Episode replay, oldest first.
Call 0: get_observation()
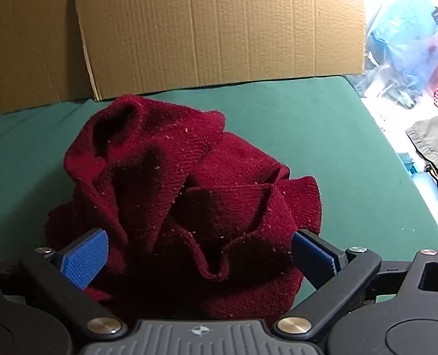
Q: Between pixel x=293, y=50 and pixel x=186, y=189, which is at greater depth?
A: pixel x=293, y=50
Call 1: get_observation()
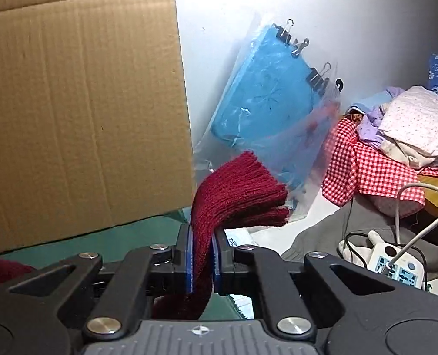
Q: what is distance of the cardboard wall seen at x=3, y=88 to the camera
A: 25 cm
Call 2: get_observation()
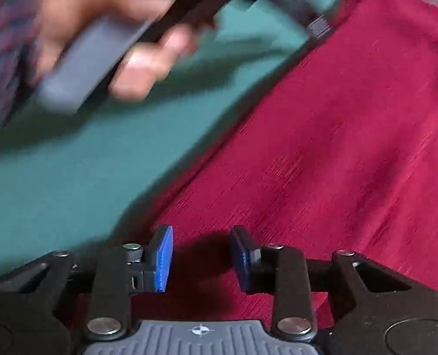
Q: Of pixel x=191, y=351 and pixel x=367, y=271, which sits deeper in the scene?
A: pixel x=367, y=271
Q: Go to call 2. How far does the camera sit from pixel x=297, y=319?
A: 6 cm
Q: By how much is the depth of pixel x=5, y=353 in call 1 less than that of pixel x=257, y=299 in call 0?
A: 19 cm
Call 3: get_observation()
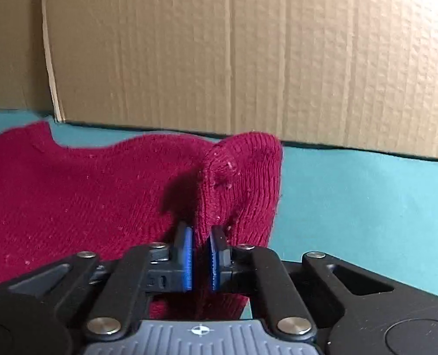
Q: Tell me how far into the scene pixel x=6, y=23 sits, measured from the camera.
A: 23 cm
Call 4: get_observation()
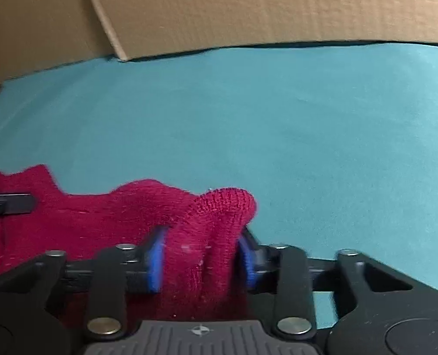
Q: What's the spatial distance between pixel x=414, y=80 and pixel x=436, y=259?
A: 14 cm
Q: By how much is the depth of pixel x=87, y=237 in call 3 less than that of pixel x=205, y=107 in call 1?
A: 31 cm
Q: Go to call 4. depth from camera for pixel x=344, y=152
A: 21 cm
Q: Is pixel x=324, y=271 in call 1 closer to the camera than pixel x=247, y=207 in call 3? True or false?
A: true
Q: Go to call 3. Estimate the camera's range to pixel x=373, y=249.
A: 22 cm
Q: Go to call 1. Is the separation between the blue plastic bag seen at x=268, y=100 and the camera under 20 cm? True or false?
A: false
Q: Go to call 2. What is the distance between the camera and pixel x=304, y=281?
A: 8 cm
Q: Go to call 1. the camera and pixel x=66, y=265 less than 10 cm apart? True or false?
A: true
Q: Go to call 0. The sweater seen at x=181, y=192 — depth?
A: 25 cm
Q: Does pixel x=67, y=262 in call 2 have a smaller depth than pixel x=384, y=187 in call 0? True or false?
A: true
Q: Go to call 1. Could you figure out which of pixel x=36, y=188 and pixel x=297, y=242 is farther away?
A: pixel x=297, y=242
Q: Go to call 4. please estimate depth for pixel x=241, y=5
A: 26 cm
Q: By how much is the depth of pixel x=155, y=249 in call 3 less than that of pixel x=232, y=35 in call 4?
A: 19 cm
